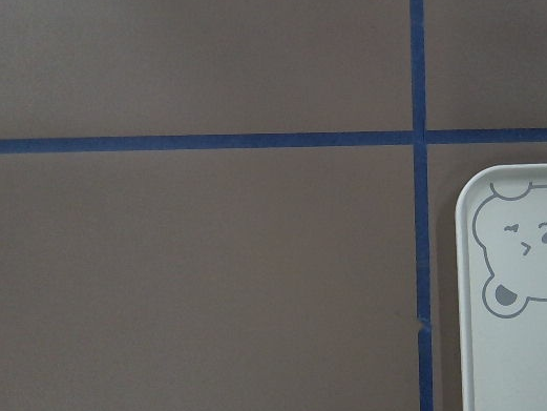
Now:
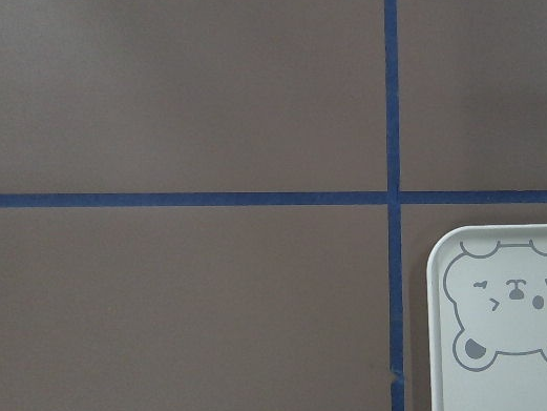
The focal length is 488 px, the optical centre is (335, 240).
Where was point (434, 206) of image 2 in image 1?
[462, 146]
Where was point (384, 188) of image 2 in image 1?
[410, 127]
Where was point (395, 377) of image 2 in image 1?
[422, 326]
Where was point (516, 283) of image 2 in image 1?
out of view
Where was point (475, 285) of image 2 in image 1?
[505, 229]
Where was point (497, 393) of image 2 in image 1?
[528, 340]
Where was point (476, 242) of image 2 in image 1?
[507, 183]
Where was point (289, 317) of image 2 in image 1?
[311, 266]
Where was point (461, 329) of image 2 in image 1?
[491, 275]
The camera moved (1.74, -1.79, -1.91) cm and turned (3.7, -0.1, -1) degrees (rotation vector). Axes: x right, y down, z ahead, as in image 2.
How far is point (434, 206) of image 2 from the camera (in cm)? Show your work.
Match in image 1: (462, 146)
Lens distortion: small
With the camera's turn undone = (462, 146) rotated by (-3.7, 0.1, 1) degrees = (463, 180)
Shift in x = 463 - 434 = 29 px
Pixels from centre = 463 - 335 = 128 px
Depth = (focal length * move right - pixels from centre * move ahead) / shift = (488 * 1.74 - 128 * (-1.91)) / 29 = (849.12 - (-244.48)) / 29 = 1093.6 / 29 = 37.7 cm
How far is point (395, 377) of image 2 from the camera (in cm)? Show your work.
Match in image 1: (422, 326)
Lens distortion: small
With the camera's turn undone = (422, 326) rotated by (-3.7, 0.1, 1) degrees = (422, 360)
Shift in x = 422 - 395 = 27 px
Pixels from centre = 422 - 335 = 87 px
Depth = (focal length * move right - pixels from centre * move ahead) / shift = (488 * 1.74 - 87 * (-1.91)) / 27 = (849.12 - (-166.17)) / 27 = 1015.29 / 27 = 37.6 cm
